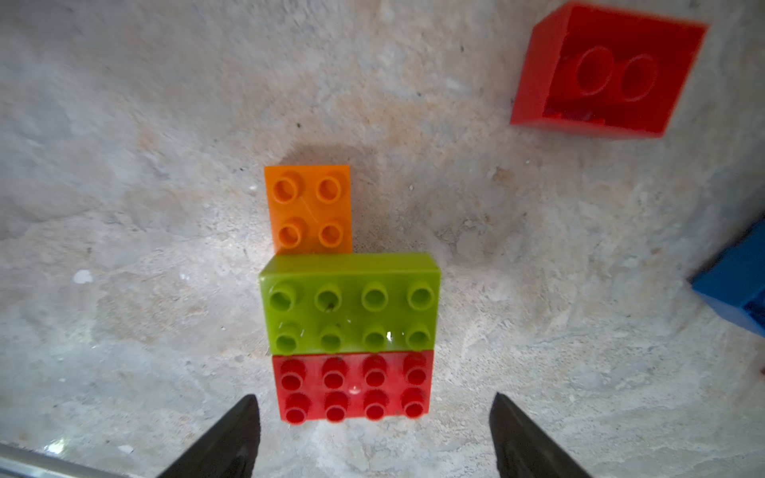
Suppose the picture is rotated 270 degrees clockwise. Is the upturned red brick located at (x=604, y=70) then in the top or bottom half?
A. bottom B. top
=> B. top
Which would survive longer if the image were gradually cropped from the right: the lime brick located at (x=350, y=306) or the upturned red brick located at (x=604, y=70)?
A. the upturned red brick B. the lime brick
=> B. the lime brick
